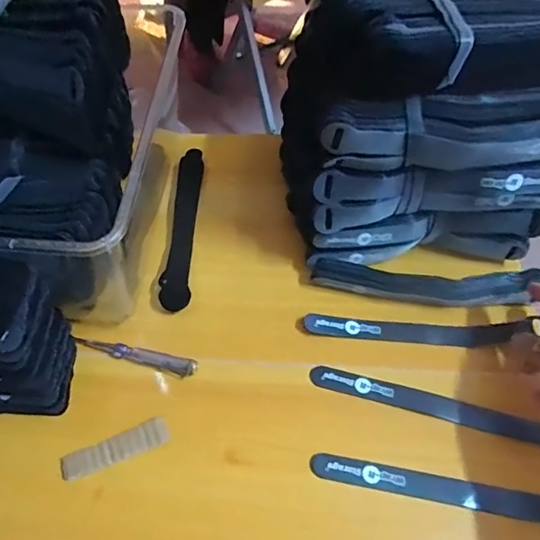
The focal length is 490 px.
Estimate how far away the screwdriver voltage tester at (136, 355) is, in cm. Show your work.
Endpoints: (76, 342), (196, 370)
True span ≈ 10.8 cm
Span in the image = sqrt((196 - 76)^2 + (370 - 342)^2) = 123 px
Distance = focal length * true span / span in the image = 490 * 10.8 / 123 = 43.0 cm
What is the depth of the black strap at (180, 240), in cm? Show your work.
Endpoints: (189, 149), (172, 313)
True span ≈ 17.1 cm
Span in the image = sqrt((189 - 172)^2 + (313 - 149)^2) = 165 px
Distance = focal length * true span / span in the image = 490 * 17.1 / 165 = 50.8 cm
